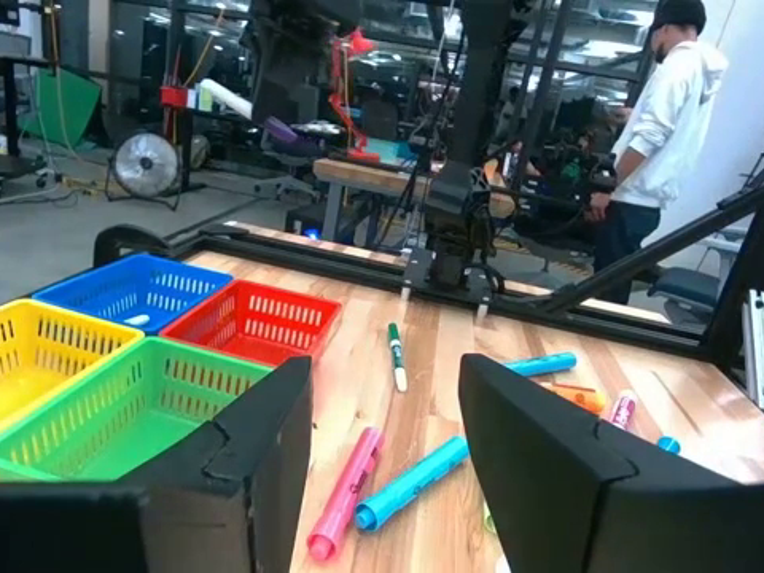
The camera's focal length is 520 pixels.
Query: How far away is the red basket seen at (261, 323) from the hand's fingertips? A rough figure will do.
Result: 425mm
